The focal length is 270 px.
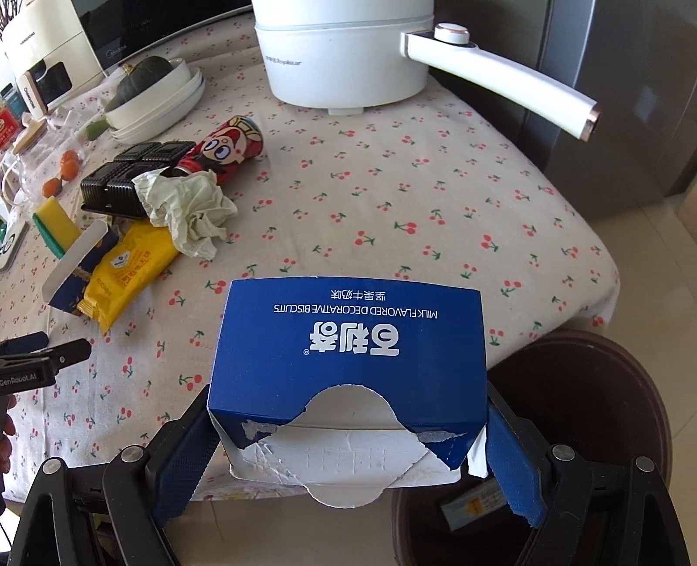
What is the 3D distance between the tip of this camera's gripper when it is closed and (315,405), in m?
0.046

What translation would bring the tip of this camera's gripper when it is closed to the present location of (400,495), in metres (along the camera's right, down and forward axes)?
(0.032, 0.096, 0.040)

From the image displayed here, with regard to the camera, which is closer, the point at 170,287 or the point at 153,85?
the point at 170,287

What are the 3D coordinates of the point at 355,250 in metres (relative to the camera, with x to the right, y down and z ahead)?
(0.005, -0.030, 0.228)

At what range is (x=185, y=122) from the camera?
36.5 cm

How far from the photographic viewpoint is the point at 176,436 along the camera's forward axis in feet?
0.238

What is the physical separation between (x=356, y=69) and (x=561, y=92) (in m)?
0.209

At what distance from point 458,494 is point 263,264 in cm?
40.0

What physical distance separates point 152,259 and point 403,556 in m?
0.291

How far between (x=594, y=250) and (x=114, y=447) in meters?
0.424

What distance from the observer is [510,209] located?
238 millimetres

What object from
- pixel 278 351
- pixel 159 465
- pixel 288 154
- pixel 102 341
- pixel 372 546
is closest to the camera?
pixel 159 465

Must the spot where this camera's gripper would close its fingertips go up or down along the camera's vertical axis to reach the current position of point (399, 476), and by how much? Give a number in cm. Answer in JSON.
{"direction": "down", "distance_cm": 2.6}

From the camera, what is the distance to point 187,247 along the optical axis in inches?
8.25

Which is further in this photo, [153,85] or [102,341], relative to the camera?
[153,85]

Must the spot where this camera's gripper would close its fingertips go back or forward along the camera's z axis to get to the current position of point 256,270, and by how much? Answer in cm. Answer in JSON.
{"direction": "forward", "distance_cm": 9.7}

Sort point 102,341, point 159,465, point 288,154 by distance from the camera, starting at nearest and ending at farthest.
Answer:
point 159,465, point 102,341, point 288,154

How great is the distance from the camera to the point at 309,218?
0.248m

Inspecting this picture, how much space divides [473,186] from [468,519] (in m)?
0.427

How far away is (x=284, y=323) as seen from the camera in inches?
3.82

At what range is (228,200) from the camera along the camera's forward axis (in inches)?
9.62

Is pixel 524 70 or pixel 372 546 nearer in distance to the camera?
pixel 524 70

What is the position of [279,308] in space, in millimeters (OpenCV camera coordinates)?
(-23, 6, 100)

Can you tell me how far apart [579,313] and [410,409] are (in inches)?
7.74

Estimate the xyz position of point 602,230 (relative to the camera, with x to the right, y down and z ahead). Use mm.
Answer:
(590, -142, 541)

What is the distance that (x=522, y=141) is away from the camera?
1.268 ft

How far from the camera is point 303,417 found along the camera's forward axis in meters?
0.084
